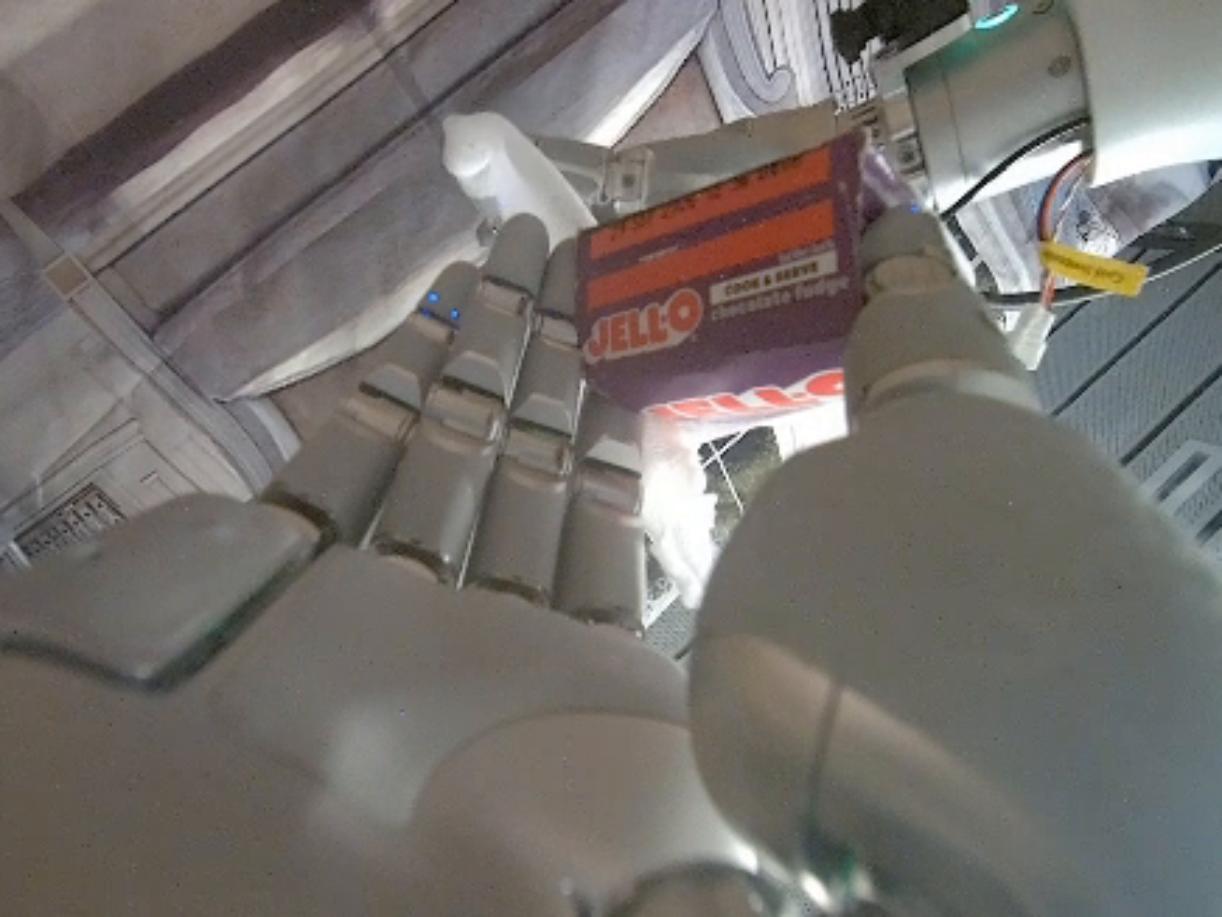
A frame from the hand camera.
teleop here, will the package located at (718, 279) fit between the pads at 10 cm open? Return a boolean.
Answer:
true
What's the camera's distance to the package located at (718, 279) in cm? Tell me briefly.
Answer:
The package located at (718, 279) sits about 11.8 cm away.
